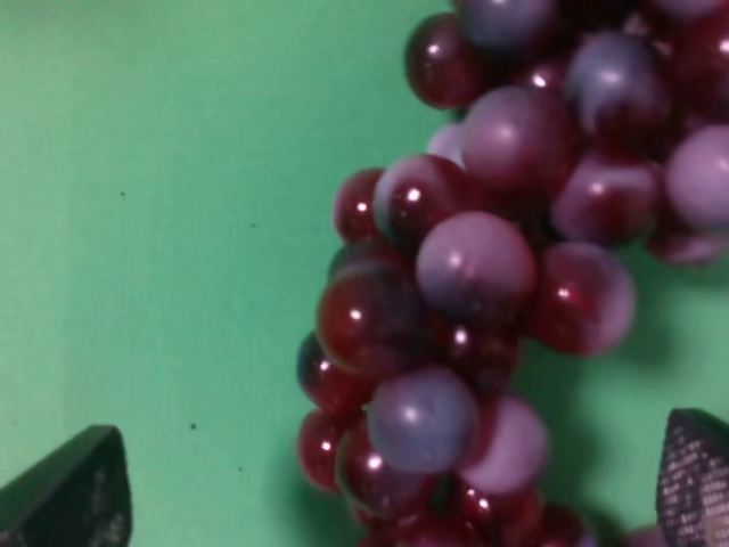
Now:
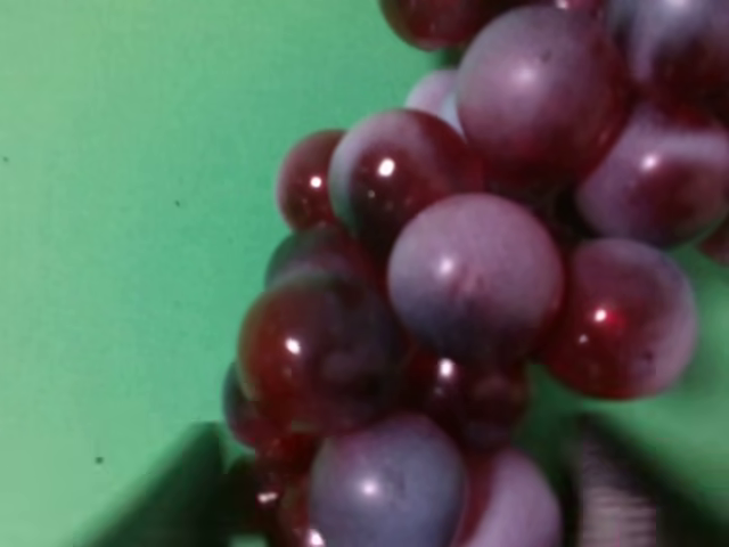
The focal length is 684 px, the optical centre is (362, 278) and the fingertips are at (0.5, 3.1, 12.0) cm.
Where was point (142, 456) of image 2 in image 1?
[226, 421]
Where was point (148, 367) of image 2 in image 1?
[230, 352]
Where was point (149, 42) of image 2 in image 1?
[230, 105]
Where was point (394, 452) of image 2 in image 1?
[426, 387]
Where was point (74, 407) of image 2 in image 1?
[173, 383]
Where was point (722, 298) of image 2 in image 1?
[682, 294]
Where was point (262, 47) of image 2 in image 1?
[318, 108]
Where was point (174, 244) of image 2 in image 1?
[250, 257]
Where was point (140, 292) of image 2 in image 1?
[224, 293]
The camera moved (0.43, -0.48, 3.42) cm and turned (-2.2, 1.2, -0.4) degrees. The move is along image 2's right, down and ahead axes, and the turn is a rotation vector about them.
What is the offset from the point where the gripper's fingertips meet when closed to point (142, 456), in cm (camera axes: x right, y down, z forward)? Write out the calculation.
Same point in image 1: (226, 421)
Lens distortion: small
Corrected for the turn = (226, 421) rotated by (2.2, -1.2, 0.4) degrees = (211, 393)
Shift in x = 211 - 142 = 69 px
Pixels from centre = 211 - 362 = -151 px
Depth = (focal length × move right - pixels from centre × move ahead) / shift = (684 × 0.43 - (-151) × 3.42) / 69 = (294.12 - (-516.42)) / 69 = 810.54 / 69 = 11.7 cm
Right of the camera = (x - centre x) × depth / focal length = (142 - 362) × 11.7 / 684 = -3.8 cm
Down from the camera = (y - centre y) × depth / focal length = (456 - 278) × 11.7 / 684 = 3.0 cm
From the fingertips = (right, down, depth) - fingertips = (-3.8, 3.0, 11.7) - (0.5, 3.1, 12.0) = (-4.3, -0.1, -0.3) cm
Is that point where the fingertips would close? maybe
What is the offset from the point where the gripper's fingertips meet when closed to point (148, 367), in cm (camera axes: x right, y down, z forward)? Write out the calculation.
Same point in image 1: (230, 352)
Lens distortion: small
Corrected for the turn = (230, 352) rotated by (2.2, -1.2, 0.4) degrees = (215, 325)
Shift in x = 215 - 148 = 67 px
Pixels from centre = 215 - 362 = -147 px
Depth = (focal length × move right - pixels from centre × move ahead) / shift = (684 × 0.43 - (-147) × 3.42) / 67 = (294.12 - (-502.74)) / 67 = 796.86 / 67 = 11.9 cm
Right of the camera = (x - centre x) × depth / focal length = (148 - 362) × 11.9 / 684 = -3.7 cm
Down from the camera = (y - centre y) × depth / focal length = (367 - 278) × 11.9 / 684 = 1.5 cm
From the fingertips = (right, down, depth) - fingertips = (-3.7, 1.5, 11.9) - (0.5, 3.1, 12.0) = (-4.2, -1.6, -0.1) cm
Is that point where the fingertips would close? maybe
